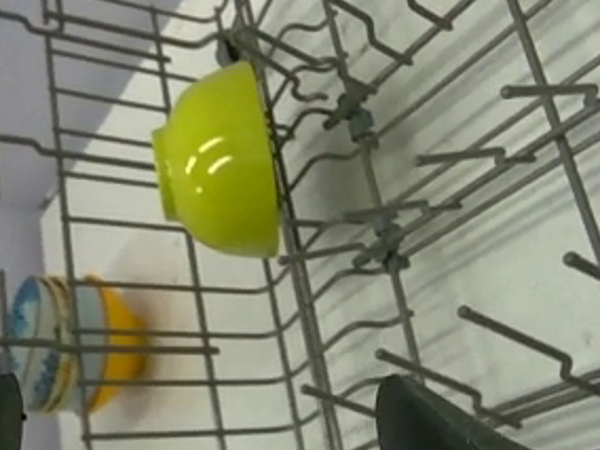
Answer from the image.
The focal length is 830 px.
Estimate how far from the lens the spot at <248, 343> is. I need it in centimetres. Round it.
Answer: roughly 58 centimetres
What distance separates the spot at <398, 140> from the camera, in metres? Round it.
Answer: roughly 0.47 metres
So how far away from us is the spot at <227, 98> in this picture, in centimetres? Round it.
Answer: roughly 44 centimetres
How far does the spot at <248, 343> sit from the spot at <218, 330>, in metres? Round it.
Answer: roughly 0.04 metres
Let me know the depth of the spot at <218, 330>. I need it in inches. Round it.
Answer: roughly 24 inches
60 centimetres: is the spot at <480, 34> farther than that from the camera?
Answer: no
